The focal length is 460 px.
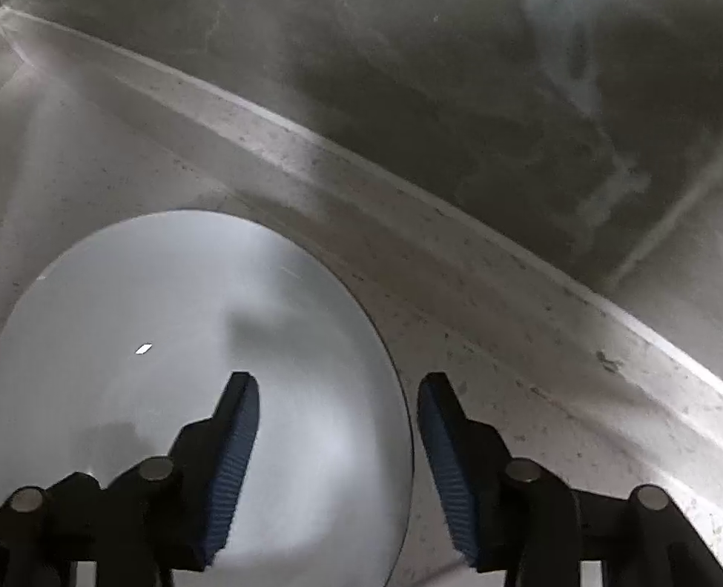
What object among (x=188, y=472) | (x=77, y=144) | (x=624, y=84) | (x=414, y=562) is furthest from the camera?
(x=77, y=144)

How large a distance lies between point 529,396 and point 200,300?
0.118m

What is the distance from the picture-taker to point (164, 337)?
14.9cm

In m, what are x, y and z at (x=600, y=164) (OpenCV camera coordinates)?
(0.039, -0.020, 0.064)

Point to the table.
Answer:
(593,422)

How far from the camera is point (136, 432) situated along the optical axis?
0.478ft

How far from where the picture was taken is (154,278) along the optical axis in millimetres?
142

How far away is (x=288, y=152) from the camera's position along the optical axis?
0.127 meters

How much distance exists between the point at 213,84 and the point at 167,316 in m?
0.079

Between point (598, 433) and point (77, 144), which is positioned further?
point (77, 144)

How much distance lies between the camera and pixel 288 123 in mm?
120

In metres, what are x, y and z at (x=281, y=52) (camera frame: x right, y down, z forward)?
(-0.018, -0.056, 0.094)

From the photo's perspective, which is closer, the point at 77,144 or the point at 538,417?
the point at 538,417

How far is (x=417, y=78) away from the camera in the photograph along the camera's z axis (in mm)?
76

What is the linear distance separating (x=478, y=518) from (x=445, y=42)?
0.078 m

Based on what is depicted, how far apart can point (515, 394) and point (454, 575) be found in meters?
0.068

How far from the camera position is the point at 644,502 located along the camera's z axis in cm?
6.6

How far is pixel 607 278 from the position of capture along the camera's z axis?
0.087 m
